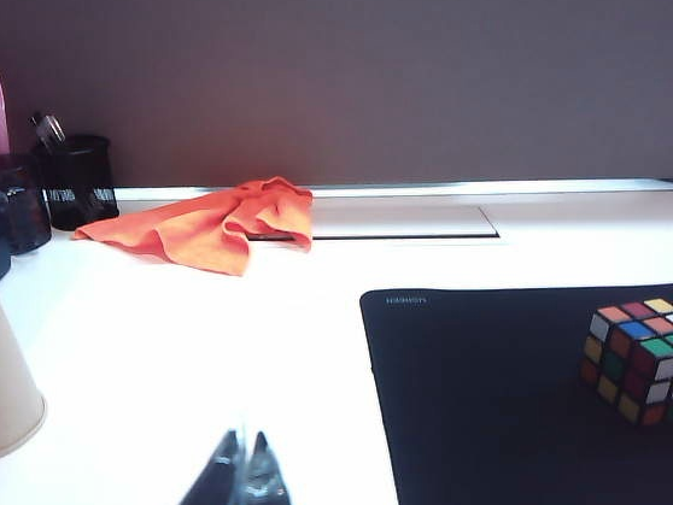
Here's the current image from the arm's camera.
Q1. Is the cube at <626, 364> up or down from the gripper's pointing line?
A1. Down.

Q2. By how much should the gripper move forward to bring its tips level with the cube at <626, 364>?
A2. 0.210 m.

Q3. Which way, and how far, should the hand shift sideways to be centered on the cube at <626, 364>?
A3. Right: 0.222 m.

